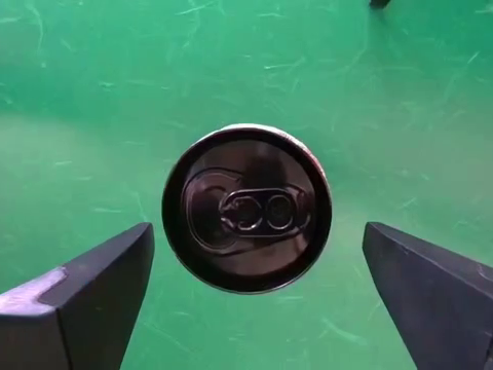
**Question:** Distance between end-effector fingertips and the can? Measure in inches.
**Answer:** Something like 0.7 inches.

